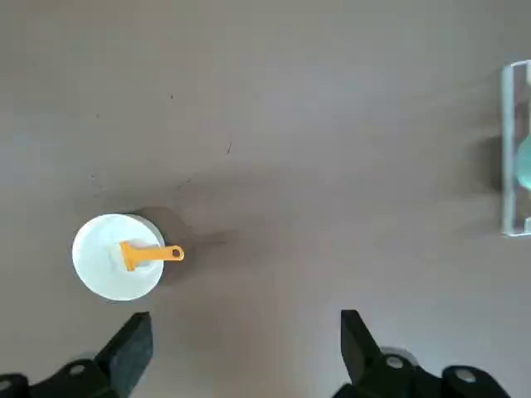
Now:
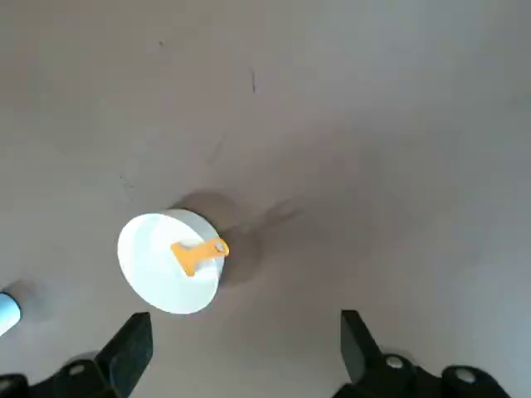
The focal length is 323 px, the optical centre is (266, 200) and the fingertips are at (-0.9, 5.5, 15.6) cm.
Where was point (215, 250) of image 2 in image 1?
[169, 254]
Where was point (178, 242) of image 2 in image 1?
[129, 242]
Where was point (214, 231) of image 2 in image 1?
[163, 240]
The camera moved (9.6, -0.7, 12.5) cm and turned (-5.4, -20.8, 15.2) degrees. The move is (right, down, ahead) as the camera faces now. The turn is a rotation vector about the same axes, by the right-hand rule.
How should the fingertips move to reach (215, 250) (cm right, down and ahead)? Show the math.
Match in image 1: (169, 254)
Lens distortion: small
Without the rotation = (169, 254) rotated by (5.4, 20.8, -15.2) degrees = (301, 229)
Disparity in x = 301 - 215 = 86 px
Pixels from centre = 301 - 266 = 35 px
Depth = (focal length × move right - pixels from centre × move ahead) / disparity = (323 × 9.6 - 35 × 12.5) / 86 = (3100.8 - 437.5) / 86 = 2663.3 / 86 = 31.0 cm
Right of the camera = (x - centre x) × depth / focal length = (215 - 266) × 31.0 / 323 = -4.9 cm
Down from the camera = (y - centre y) × depth / focal length = (250 - 200) × 31.0 / 323 = 4.8 cm
Offset = (right, down, depth) - fingertips = (-4.9, 4.8, 31.0) - (-0.9, 5.5, 15.6) = (-4.0, -0.7, 15.4) cm
Between the fingers? no
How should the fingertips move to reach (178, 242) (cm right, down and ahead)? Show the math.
Match in image 1: (129, 242)
Lens distortion: small
Without the rotation = (129, 242) rotated by (5.4, 20.8, -15.2) degrees = (264, 226)
Disparity in x = 264 - 178 = 86 px
Pixels from centre = 264 - 266 = -2 px
Depth = (focal length × move right - pixels from centre × move ahead) / disparity = (323 × 9.6 - (-2) × 12.5) / 86 = (3100.8 - (-25)) / 86 = 3125.8 / 86 = 36.3 cm
Right of the camera = (x - centre x) × depth / focal length = (178 - 266) × 36.3 / 323 = -9.9 cm
Down from the camera = (y - centre y) × depth / focal length = (242 - 200) × 36.3 / 323 = 4.7 cm
Offset = (right, down, depth) - fingertips = (-9.9, 4.7, 36.3) - (-0.9, 5.5, 15.6) = (-9.0, -0.8, 20.7) cm
Between the fingers? no
